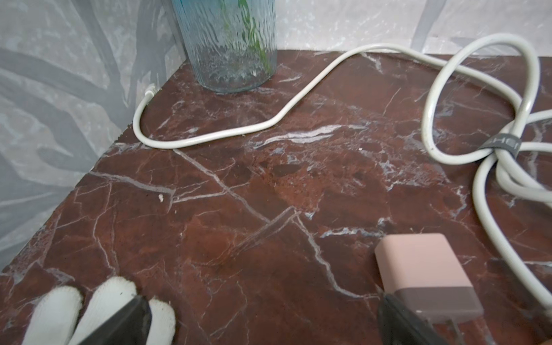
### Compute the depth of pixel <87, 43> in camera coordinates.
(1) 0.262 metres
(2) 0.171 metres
(1)

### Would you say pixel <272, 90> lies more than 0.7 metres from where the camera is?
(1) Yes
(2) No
(2)

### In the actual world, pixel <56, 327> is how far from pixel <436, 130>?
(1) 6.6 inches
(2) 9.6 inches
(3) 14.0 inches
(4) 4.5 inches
(3)

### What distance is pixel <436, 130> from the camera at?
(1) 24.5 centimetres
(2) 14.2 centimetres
(1)

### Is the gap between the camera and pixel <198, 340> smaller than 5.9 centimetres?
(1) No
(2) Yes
(1)

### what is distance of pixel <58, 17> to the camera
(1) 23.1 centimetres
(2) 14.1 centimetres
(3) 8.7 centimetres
(1)

